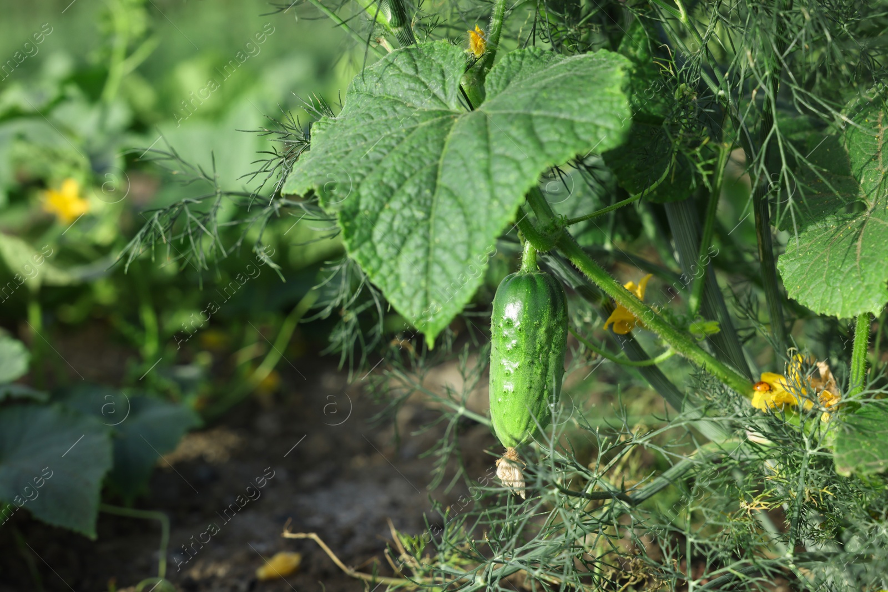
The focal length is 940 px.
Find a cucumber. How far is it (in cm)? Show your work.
Position in the image: (526, 352)
Edge pixels: (518, 445), (534, 251)
Size in the image = sqrt((534 - 518)^2 + (445 - 251)^2) = 195 px
Real size ≈ 9.7 cm
Distance from the camera = focal length * real size / size in the image = 940 * 9.7 / 195 = 46.8 cm
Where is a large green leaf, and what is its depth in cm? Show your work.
Position in the image: (452, 162)
Edge pixels: (343, 237), (612, 53)
Size in the image = sqrt((612 - 343)^2 + (237 - 53)^2) = 326 px
Real size ≈ 13.7 cm
Distance from the camera = focal length * real size / size in the image = 940 * 13.7 / 326 = 39.5 cm
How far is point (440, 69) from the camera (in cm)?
43.8
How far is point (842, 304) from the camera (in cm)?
43.9
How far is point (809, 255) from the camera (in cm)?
46.5
